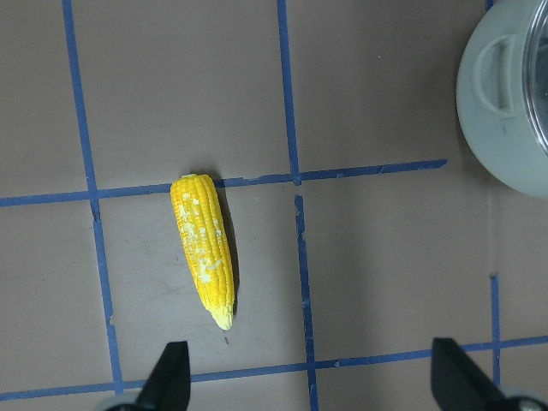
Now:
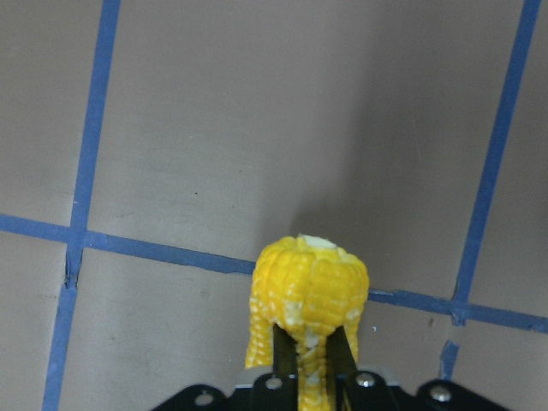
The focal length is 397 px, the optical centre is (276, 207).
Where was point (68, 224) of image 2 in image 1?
[86, 189]
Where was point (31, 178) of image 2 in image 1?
[62, 171]
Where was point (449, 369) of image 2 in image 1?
[301, 208]
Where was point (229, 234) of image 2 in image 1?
[168, 171]
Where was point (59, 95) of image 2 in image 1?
[63, 126]
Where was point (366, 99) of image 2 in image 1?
[215, 84]
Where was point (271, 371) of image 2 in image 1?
on the gripper
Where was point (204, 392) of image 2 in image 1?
on the gripper
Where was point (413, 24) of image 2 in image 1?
[226, 40]
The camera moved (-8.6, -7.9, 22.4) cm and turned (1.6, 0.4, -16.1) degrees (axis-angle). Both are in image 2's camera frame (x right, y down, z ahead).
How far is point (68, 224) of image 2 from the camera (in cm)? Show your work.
Match in image 1: (86, 189)
Lens distortion: small
With the camera's turn undone = (86, 189) rotated by (-1.6, -0.4, 16.1) degrees = (94, 148)
Disparity in y = 148 − 224 = -76 px
Pixels from centre = 148 − 207 = -59 px
Depth = (focal length × move down − pixels from centre × move ahead) ÷ disparity = (397 × (-7.9) − (-59) × 22.4) ÷ (-76) = (-3136.3 − (-1321.6)) ÷ (-76) = -1814.7 ÷ (-76) = 23.9 cm
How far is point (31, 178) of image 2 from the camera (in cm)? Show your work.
Match in image 1: (62, 171)
Lens distortion: small
With the camera's turn undone = (62, 171) rotated by (-1.6, -0.4, 16.1) degrees = (76, 124)
Disparity in y = 124 − 178 = -54 px
Pixels from centre = 124 − 207 = -83 px
Depth = (focal length × move down − pixels from centre × move ahead) ÷ disparity = (397 × (-7.9) − (-83) × 22.4) ÷ (-54) = (-3136.3 − (-1859.2)) ÷ (-54) = -1277.1 ÷ (-54) = 23.6 cm
